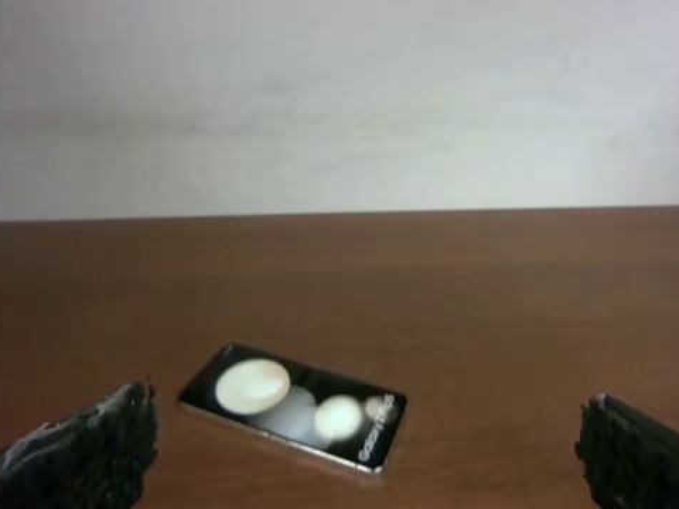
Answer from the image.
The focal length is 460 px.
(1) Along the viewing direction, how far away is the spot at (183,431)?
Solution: 13.3 inches
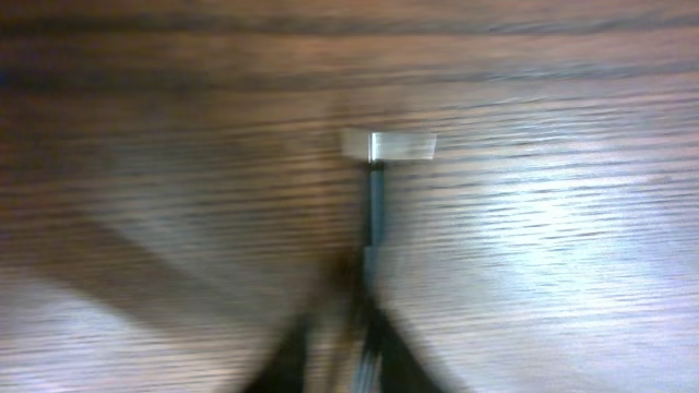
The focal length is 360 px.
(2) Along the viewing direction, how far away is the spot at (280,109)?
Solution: 2.8 inches
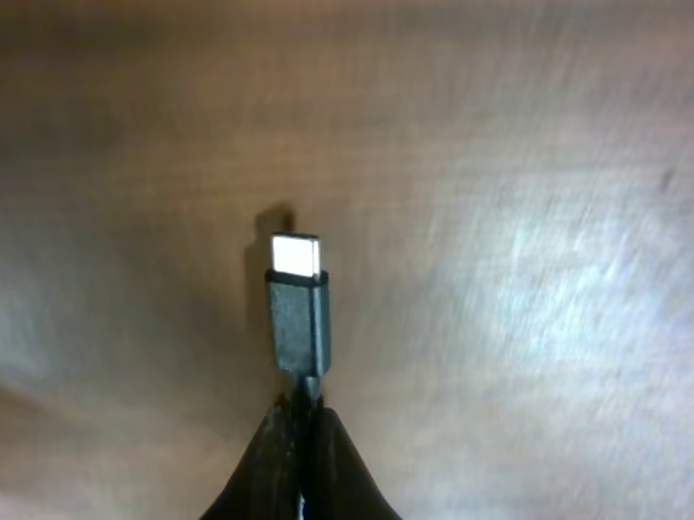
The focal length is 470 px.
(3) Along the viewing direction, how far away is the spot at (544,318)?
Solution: 3.8 inches
